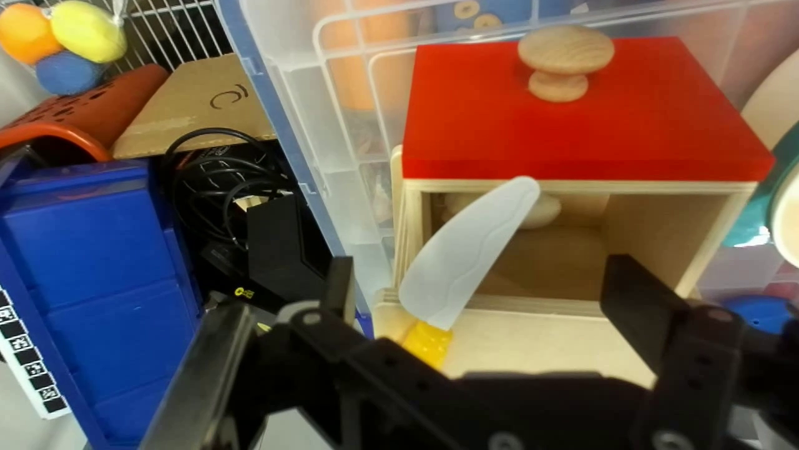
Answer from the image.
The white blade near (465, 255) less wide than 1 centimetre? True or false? False.
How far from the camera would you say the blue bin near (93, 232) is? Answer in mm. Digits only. 414
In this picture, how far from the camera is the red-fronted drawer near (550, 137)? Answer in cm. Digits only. 15.6
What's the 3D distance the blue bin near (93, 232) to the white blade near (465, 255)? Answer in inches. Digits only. 15.5
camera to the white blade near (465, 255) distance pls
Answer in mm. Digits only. 158
